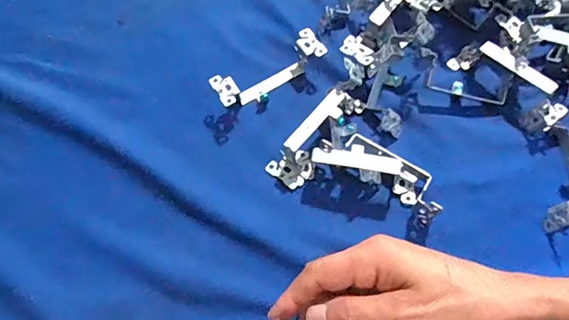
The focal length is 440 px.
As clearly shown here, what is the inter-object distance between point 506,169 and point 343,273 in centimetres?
19.2

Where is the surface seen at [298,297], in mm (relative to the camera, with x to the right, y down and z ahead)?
(9, 89, 286)

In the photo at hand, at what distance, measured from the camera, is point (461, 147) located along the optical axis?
0.384 metres

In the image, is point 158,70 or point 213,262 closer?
point 213,262

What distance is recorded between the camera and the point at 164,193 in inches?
14.76

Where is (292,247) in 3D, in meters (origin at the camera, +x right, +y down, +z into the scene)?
(0.007, 0.070, 0.351)

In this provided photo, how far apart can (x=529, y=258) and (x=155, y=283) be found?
292 mm

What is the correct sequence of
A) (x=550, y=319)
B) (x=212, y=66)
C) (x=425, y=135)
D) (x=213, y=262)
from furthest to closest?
(x=212, y=66), (x=425, y=135), (x=213, y=262), (x=550, y=319)

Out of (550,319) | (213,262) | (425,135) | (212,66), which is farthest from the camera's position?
(212,66)

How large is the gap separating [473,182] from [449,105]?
0.241 ft

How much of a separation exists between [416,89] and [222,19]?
206 mm

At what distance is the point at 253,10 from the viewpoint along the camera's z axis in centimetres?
45.1

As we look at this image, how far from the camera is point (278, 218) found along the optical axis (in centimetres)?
36.3

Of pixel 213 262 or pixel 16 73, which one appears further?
pixel 16 73

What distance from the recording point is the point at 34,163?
1.303 ft

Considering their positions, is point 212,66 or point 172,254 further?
point 212,66

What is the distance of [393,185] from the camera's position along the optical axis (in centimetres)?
36.5

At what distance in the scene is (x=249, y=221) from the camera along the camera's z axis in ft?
1.187

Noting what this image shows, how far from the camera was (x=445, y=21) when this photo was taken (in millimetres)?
427

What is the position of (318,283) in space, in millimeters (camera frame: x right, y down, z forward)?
(22, 78, 281)

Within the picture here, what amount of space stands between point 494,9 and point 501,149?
130mm

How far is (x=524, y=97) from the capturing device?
15.60 inches

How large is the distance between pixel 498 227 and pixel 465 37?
0.185 meters
